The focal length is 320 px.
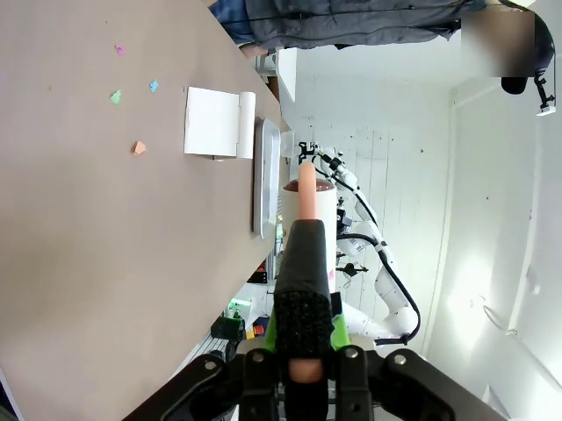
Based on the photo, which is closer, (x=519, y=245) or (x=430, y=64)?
(x=519, y=245)

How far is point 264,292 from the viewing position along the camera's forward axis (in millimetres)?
1179

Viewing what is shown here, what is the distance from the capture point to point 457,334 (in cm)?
295.8

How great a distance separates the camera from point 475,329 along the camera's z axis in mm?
2606

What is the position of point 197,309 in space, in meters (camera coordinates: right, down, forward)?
(-0.148, 0.166, 0.535)

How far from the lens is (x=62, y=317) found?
0.22 m

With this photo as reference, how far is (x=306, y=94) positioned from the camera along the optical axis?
12.775 ft

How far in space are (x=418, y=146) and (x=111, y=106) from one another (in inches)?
154.98

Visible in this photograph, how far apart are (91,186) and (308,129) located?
3.86 meters

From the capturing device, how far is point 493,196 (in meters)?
2.55

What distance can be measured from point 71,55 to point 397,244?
4.00 meters

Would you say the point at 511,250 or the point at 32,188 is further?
the point at 511,250

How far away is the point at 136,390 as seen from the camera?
1.079 ft

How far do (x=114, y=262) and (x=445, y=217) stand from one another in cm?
401.9

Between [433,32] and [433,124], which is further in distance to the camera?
[433,124]

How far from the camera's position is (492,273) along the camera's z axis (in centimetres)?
246.2

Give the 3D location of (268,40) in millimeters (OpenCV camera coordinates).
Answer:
(-32, -453, 742)
